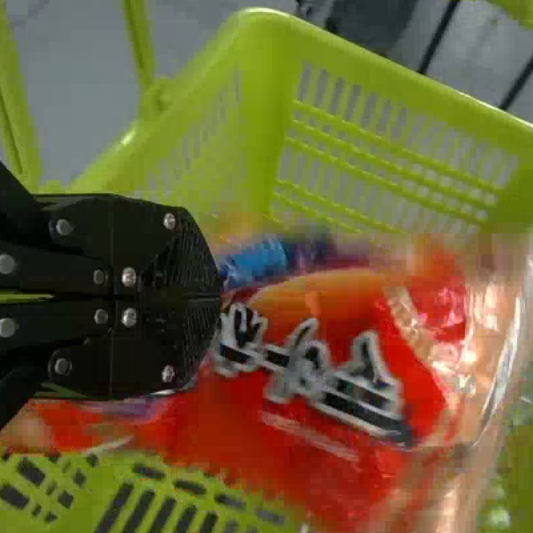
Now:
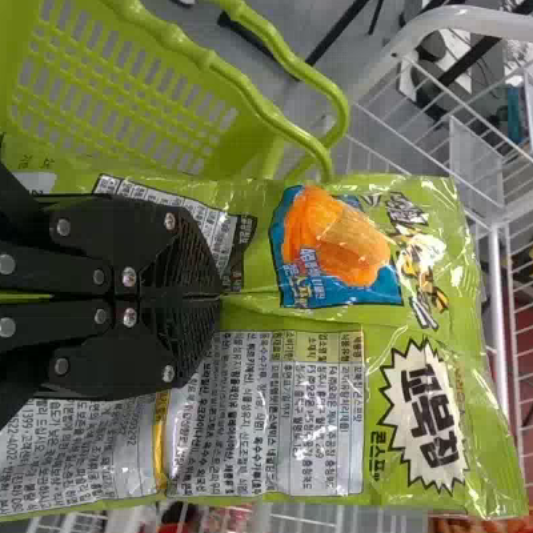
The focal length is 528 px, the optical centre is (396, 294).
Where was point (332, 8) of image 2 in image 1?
[514, 58]
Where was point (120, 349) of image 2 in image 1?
on the gripper
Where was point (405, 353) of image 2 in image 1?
out of view
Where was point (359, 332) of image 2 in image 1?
out of view
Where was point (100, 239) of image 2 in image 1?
on the gripper
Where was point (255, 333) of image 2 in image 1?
out of view
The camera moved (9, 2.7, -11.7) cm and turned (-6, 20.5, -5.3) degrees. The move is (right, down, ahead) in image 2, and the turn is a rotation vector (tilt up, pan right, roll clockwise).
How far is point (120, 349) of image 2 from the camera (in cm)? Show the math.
Match in image 1: it moves with the camera, so can't triangulate
Estimated depth ≈ 12.6 cm
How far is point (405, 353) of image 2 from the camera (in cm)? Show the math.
Match in image 1: out of view, so can't triangulate
Estimated depth ≈ 19.9 cm
